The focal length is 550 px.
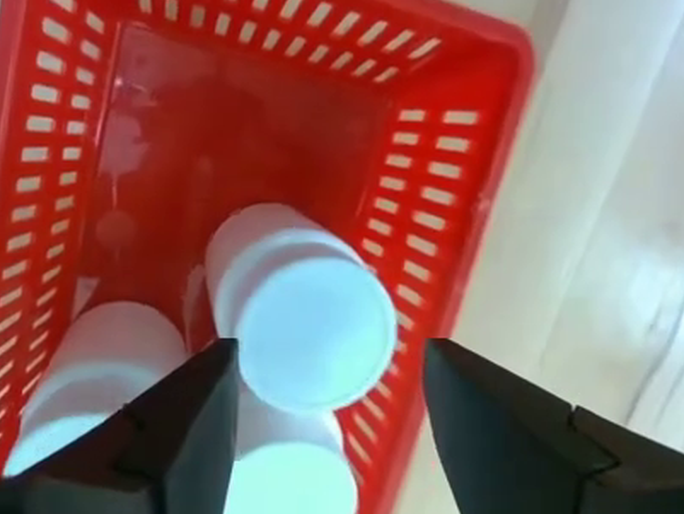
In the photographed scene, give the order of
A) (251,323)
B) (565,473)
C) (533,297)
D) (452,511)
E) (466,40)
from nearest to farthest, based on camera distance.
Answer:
(565,473) → (251,323) → (466,40) → (533,297) → (452,511)

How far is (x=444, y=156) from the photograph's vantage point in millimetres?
152

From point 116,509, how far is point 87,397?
0.283 ft

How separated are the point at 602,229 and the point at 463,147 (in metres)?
0.102

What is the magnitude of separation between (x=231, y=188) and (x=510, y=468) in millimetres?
125

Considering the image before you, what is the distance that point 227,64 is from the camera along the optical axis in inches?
6.42

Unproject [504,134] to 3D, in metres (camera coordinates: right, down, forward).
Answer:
(0.037, -0.028, 0.134)

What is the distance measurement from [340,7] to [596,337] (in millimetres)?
171

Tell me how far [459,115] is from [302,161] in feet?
0.173

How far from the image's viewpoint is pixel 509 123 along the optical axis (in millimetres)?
134

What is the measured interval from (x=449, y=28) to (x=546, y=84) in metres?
0.085

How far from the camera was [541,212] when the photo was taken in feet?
0.691

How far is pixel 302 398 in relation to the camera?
0.381ft

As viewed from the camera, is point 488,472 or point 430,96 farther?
point 430,96

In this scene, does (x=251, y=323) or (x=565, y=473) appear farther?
(x=251, y=323)

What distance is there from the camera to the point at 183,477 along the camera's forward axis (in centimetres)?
6.6

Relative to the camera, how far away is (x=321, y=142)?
0.178 meters

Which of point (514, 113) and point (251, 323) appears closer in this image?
point (251, 323)

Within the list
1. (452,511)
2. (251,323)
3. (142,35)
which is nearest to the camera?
(251,323)

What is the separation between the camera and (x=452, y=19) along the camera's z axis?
127 millimetres

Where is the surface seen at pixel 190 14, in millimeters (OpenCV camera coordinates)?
(-41, -65, 147)

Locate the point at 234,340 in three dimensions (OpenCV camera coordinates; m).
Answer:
(-0.020, 0.016, 0.103)

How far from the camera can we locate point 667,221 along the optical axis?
22.6 centimetres
